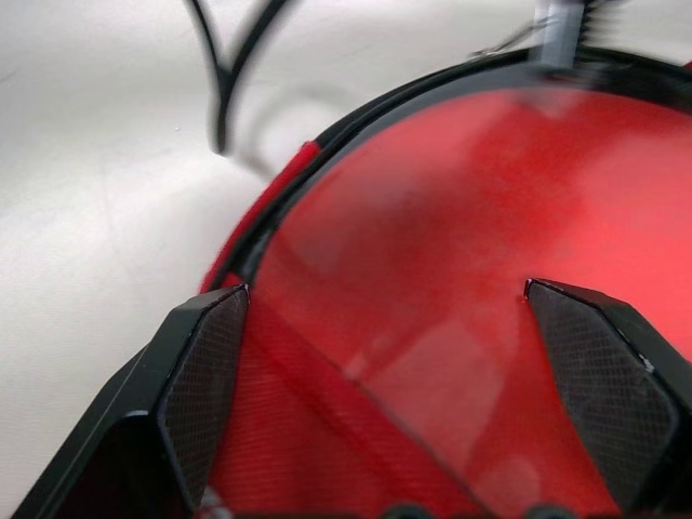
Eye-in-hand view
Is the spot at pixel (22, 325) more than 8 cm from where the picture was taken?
Yes
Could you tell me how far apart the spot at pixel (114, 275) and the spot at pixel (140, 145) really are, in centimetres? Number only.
5.4
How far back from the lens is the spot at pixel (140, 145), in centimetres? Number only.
15.1
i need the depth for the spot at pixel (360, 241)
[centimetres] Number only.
10.8
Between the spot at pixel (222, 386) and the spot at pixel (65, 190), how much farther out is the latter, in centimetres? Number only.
6.0
